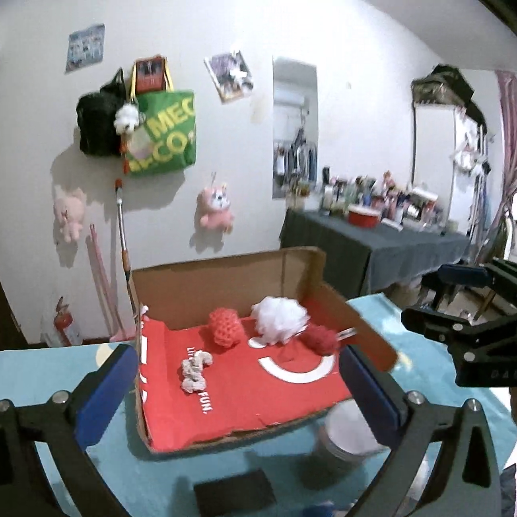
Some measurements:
Query: If you measured straight from the green tote bag at pixel 165,131 to the black bag at pixel 98,119 with a ruler, what would you get?
Result: 29.3 cm
Query: Depth comparison between the white round container and the shallow cardboard box: which is farther?
Result: The shallow cardboard box
Query: What is the depth value of the white fluffy puff?
Result: 40.5 cm
Query: Who's farther from the camera here, the black bag at pixel 98,119 or the coral crocheted ball?
Result: The black bag
Query: What's the actual width across the coral crocheted ball?
Result: 5.2 cm
Query: Grasp planning: width of the white fluffy puff?
Result: 8.9 cm
